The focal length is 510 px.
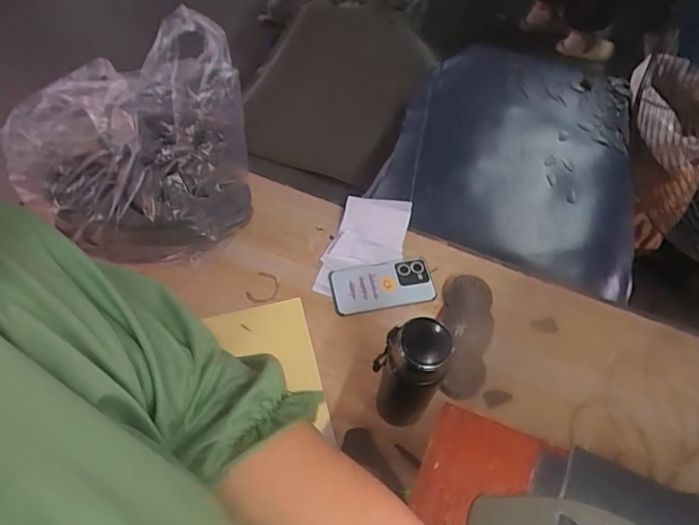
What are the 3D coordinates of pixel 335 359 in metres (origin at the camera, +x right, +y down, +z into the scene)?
(-0.021, 0.150, 0.783)

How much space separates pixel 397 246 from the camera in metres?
0.89

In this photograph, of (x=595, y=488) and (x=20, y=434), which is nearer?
(x=20, y=434)

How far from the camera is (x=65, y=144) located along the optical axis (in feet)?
2.81

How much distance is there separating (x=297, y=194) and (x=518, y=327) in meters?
0.47

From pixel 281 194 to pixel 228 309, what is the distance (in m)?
0.25

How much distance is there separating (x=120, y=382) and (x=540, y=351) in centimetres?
68.8

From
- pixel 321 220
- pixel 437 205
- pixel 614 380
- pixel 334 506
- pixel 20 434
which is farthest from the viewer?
pixel 437 205

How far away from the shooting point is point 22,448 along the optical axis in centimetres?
20.9

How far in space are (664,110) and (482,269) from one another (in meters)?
0.93

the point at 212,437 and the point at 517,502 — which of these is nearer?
the point at 212,437

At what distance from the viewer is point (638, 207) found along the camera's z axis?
1590mm

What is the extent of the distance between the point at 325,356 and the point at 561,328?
0.39m

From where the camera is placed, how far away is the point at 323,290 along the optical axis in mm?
851

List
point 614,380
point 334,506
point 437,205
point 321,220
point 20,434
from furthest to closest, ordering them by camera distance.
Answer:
point 437,205 → point 321,220 → point 614,380 → point 334,506 → point 20,434

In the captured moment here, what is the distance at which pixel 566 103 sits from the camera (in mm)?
1447

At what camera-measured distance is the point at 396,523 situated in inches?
11.74

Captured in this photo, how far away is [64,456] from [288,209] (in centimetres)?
75.1

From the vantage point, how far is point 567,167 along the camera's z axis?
132.3 centimetres

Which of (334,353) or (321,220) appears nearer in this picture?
(334,353)

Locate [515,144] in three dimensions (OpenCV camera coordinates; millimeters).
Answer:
(436, -311, 1329)

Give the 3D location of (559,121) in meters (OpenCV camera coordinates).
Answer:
(0.590, -0.395, 1.419)

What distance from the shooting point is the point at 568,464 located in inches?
17.87
